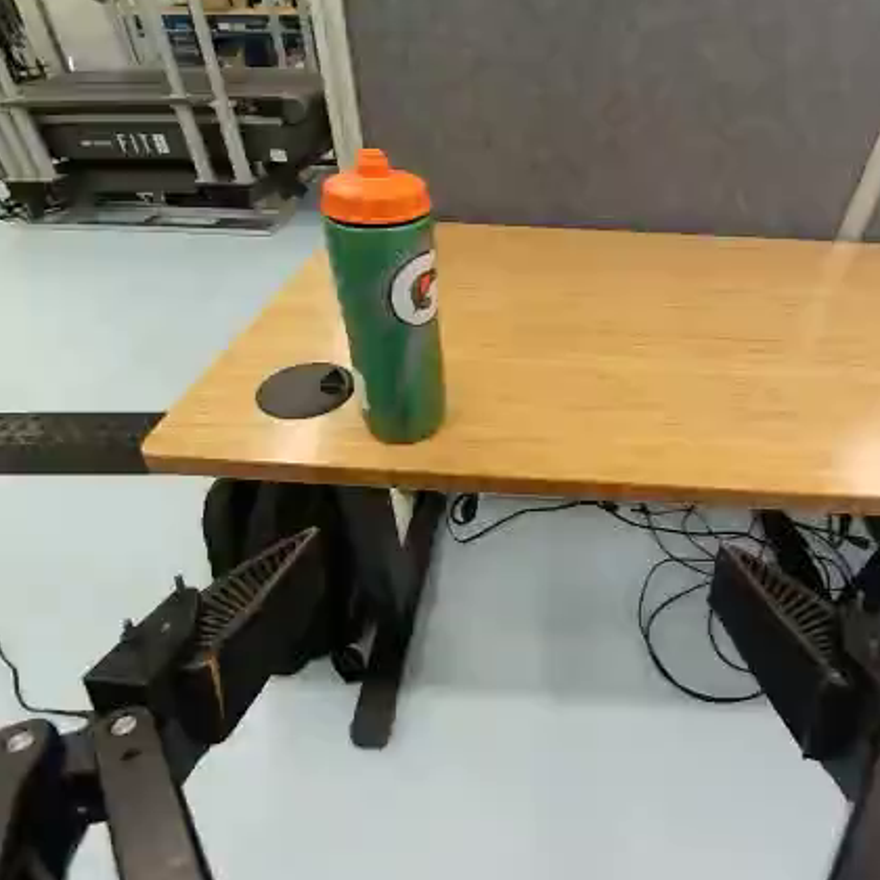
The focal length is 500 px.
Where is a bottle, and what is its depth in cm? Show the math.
Location: (386, 300)
Edges: (368, 147), (405, 442)
Span in pixels = sqrt((405 - 368)^2 + (442 - 147)^2) = 297 px
Actual span ≈ 20.6 cm
Distance from the camera = focal length * actual span / span in pixels = 500 * 20.6 / 297 = 34.7 cm
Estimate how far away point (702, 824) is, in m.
0.726
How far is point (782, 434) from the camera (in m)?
0.432
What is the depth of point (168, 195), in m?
2.858
